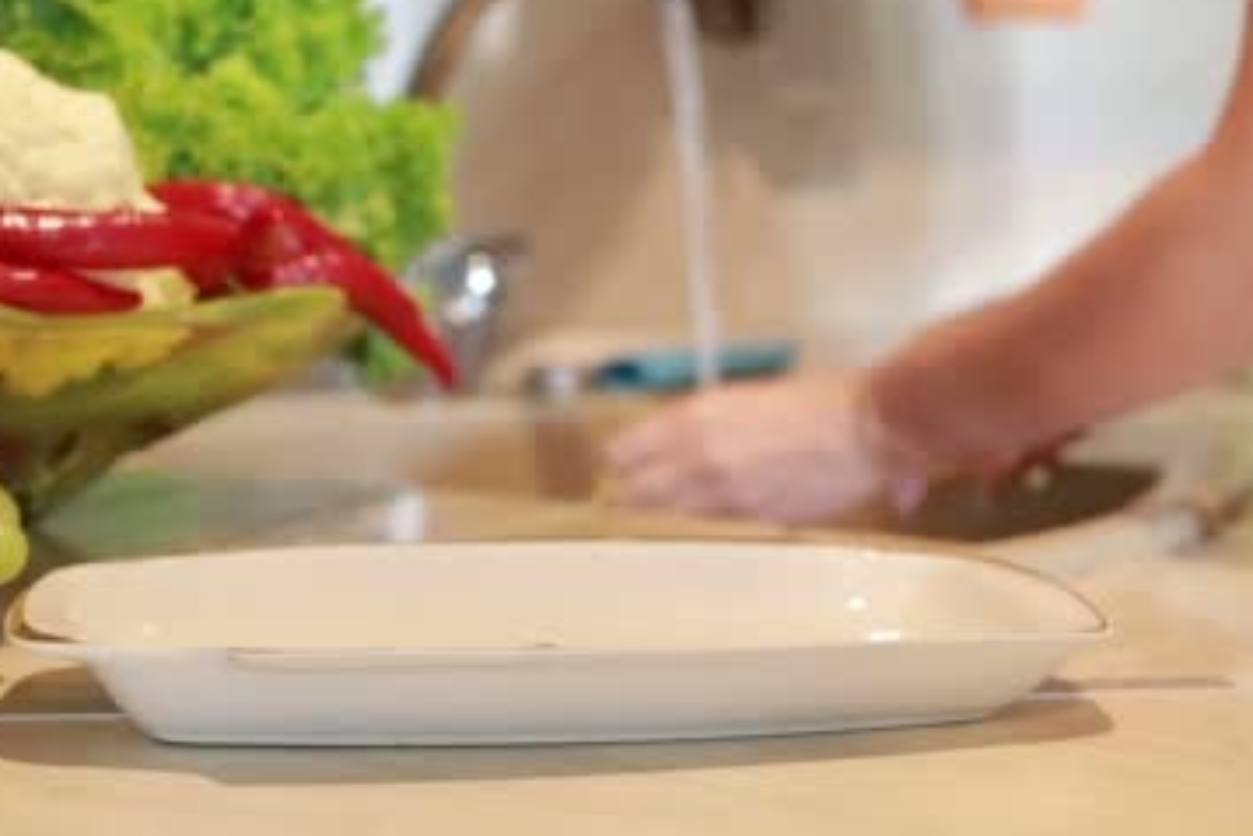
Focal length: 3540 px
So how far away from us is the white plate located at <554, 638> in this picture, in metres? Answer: roughly 1.037 m
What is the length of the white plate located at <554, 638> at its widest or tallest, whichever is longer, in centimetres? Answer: roughly 29.9 cm
